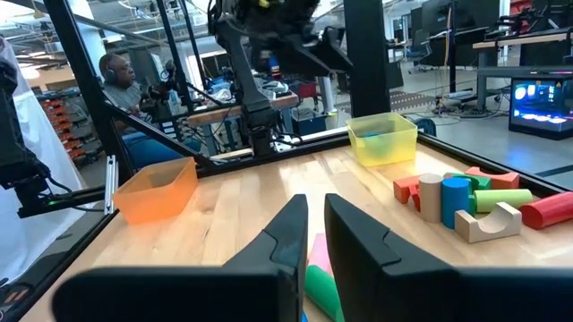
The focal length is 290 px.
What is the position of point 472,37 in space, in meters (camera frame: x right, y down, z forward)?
(2.192, -1.451, 3.409)

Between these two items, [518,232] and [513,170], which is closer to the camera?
[518,232]

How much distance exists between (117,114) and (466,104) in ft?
13.468

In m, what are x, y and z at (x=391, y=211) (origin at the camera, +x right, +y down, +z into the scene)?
(0.160, 0.076, 0.441)

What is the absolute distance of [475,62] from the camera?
3447mm

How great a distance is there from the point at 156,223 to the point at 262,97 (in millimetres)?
373

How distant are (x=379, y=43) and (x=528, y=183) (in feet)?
9.188

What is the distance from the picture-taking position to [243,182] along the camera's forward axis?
0.682 m

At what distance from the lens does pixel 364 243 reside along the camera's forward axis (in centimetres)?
6.9

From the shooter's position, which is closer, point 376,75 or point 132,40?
point 376,75

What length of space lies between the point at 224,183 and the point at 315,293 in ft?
1.496

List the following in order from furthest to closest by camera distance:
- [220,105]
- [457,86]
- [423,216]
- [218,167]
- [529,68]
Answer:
[457,86] → [529,68] → [220,105] → [218,167] → [423,216]

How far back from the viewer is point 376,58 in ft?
9.617

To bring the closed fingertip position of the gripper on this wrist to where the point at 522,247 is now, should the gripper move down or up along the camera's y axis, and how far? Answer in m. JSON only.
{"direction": "down", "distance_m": 0.077}

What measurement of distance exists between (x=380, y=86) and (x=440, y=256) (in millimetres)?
2924

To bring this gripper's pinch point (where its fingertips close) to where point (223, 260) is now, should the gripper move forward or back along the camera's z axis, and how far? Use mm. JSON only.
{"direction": "forward", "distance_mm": 300}

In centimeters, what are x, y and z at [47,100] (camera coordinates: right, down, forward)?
(-305.7, -77.9, 375.4)

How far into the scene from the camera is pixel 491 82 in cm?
357.1

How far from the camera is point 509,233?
34.0cm

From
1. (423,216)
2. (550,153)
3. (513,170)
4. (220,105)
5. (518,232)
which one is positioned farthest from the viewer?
(550,153)

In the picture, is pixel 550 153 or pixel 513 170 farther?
pixel 550 153

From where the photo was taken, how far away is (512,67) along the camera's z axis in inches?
116.80

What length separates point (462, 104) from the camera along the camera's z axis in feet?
12.076

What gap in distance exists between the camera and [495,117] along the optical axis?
10.743 feet

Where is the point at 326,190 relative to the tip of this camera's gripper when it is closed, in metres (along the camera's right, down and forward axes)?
(0.067, 0.038, 0.443)

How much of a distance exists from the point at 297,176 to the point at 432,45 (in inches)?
153.62

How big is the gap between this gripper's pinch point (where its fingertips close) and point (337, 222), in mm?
23
